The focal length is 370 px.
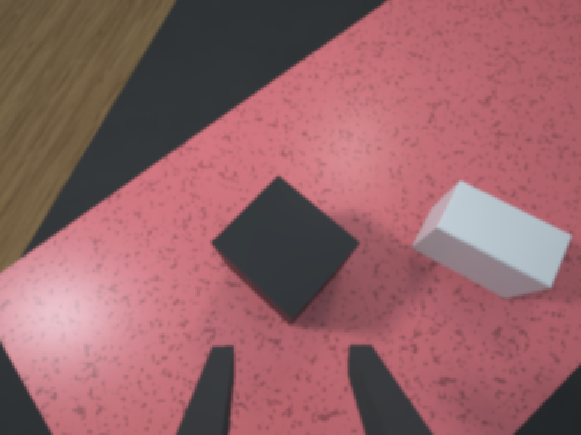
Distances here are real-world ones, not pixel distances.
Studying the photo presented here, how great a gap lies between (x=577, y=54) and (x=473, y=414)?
30.4 cm

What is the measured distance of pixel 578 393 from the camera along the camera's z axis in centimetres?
24.3

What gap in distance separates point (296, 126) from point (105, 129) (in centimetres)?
15.6

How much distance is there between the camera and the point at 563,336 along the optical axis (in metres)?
0.25

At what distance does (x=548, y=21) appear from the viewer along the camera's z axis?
342 millimetres

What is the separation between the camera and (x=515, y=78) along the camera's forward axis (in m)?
0.32

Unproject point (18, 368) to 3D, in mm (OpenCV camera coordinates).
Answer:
(-183, 102, 241)

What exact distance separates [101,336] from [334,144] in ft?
0.72

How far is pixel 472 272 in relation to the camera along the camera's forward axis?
0.833ft

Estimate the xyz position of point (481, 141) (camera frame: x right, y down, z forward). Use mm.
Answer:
(148, -59, 302)

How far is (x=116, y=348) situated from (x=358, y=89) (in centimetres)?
27.1

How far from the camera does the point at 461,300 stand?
0.26 meters

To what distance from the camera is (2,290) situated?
0.845 feet

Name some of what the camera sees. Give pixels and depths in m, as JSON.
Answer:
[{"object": "block", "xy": [284, 248], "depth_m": 0.202}]

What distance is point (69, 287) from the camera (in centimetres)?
25.9
